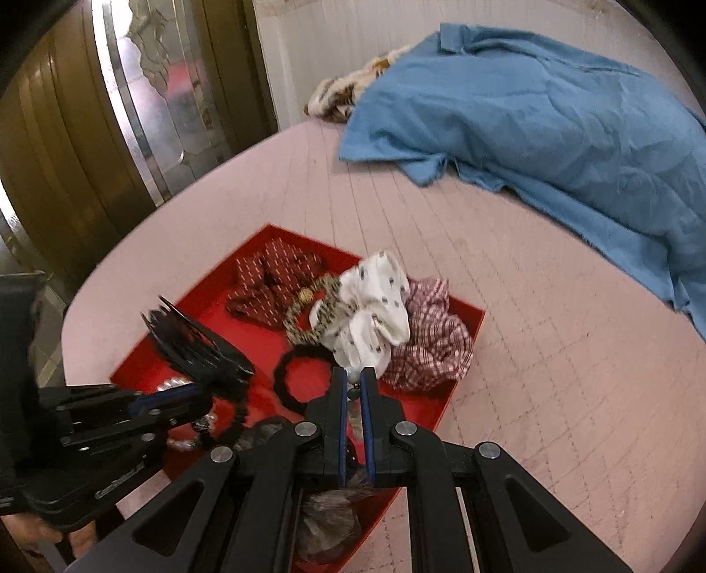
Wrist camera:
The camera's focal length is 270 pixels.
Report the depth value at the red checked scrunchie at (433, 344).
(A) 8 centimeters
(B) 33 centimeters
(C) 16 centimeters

C

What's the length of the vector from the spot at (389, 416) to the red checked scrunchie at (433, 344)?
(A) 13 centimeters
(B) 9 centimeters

B

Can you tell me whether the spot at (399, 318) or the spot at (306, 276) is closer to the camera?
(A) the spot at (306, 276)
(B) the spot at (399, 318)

B

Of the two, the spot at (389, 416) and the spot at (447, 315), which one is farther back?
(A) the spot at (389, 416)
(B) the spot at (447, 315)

B

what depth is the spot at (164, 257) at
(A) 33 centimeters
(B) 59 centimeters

A

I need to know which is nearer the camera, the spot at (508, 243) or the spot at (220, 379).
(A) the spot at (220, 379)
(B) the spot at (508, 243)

A

